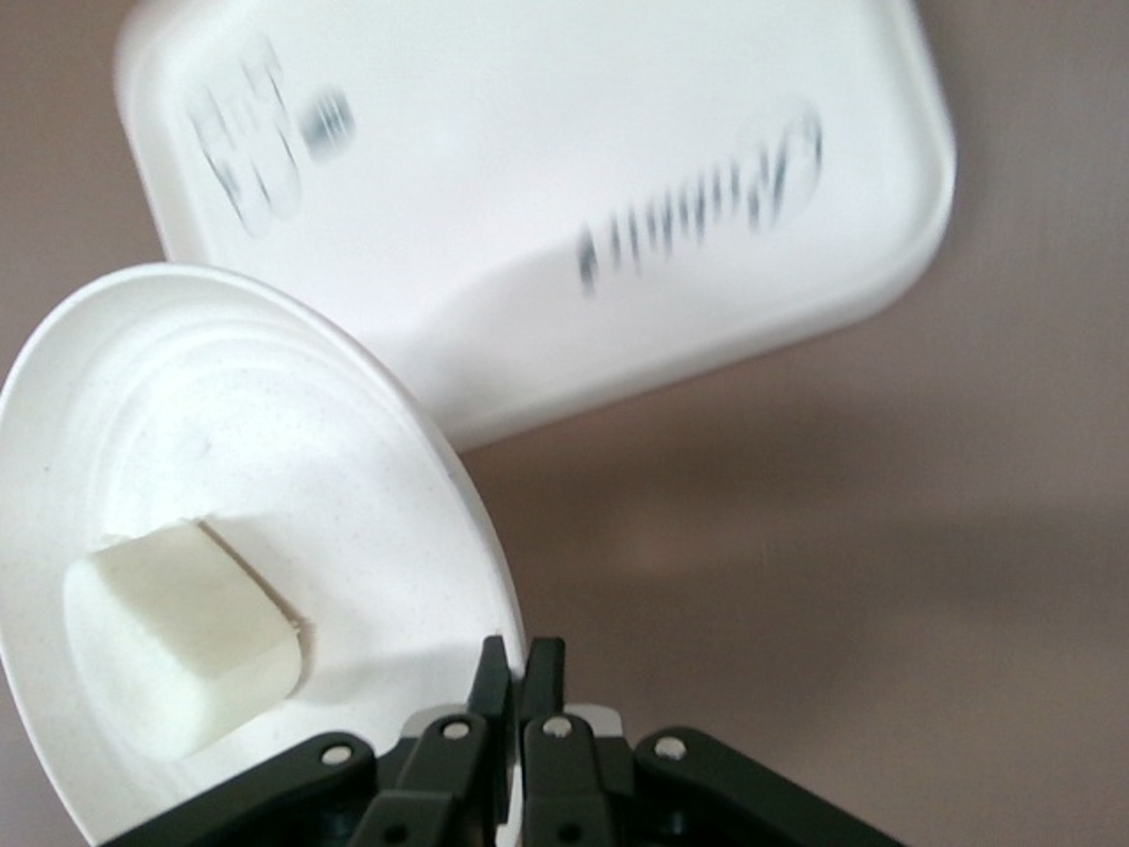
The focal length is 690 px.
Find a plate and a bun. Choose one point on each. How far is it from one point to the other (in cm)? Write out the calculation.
Plate: pixel (337, 443), depth ≈ 17.5 cm
Bun: pixel (179, 644), depth ≈ 17.0 cm
Difference across the image ≈ 6.4 cm
Depth difference = 17.5 − 17.0 = 0.5 cm
Distance = √(difference across the image² + depth difference²) = √(6.4² + 0.5²) = 6.4 cm
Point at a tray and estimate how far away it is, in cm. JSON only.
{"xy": [565, 106], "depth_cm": 23.1}
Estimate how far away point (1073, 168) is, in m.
0.177
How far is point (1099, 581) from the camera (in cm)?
18.7
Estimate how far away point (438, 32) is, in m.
0.247
